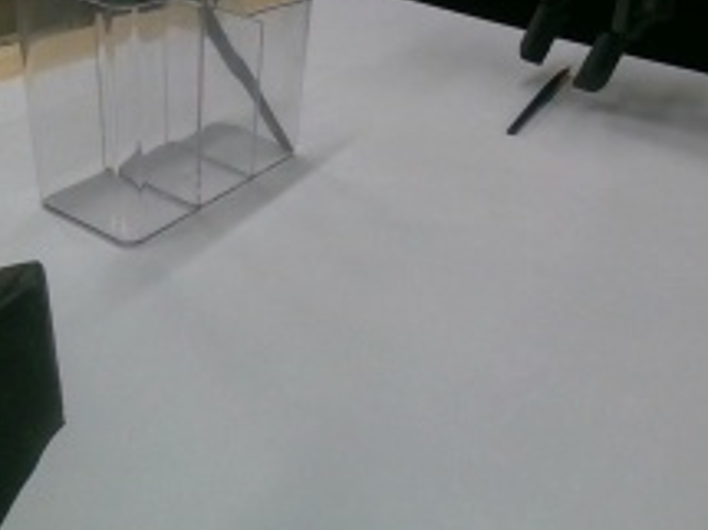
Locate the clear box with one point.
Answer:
(159,93)

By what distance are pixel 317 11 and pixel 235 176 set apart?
33.2cm

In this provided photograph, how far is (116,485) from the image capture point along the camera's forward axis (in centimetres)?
20.2

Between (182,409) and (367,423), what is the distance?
6.0 centimetres

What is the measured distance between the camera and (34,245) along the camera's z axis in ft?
0.957

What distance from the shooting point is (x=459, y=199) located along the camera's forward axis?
1.213ft

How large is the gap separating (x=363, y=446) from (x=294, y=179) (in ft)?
0.573

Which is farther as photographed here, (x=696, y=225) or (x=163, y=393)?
(x=696, y=225)

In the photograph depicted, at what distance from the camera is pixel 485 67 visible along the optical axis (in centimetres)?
55.1

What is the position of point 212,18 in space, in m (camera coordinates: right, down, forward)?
(-0.057, -0.099, 0.281)

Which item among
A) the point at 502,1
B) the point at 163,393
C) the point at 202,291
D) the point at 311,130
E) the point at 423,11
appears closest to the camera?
the point at 163,393

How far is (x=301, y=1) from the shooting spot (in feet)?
1.091

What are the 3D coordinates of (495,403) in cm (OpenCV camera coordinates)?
(4.9, 4.8, 25.1)

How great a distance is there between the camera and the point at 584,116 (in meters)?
0.488

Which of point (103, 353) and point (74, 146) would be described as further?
point (74, 146)

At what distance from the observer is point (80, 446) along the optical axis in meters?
0.212

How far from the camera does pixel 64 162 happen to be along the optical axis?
29.4cm

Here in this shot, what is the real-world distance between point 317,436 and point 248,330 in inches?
2.16
